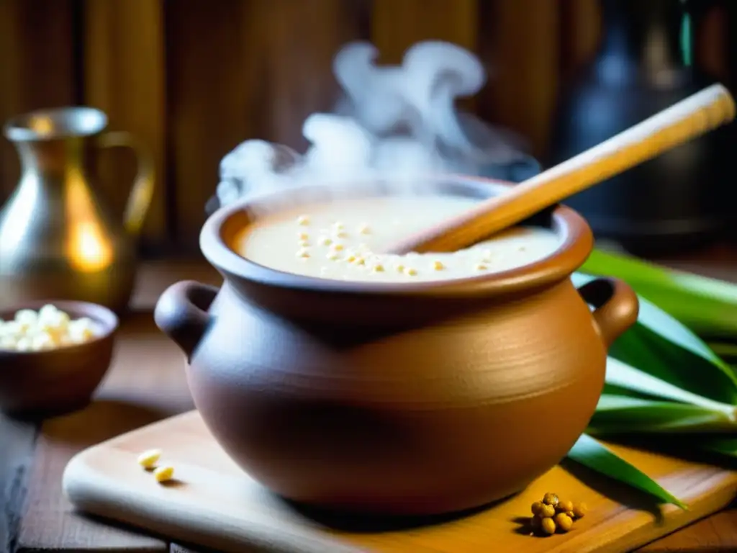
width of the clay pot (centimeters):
20
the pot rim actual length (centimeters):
19
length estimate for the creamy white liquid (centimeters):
17
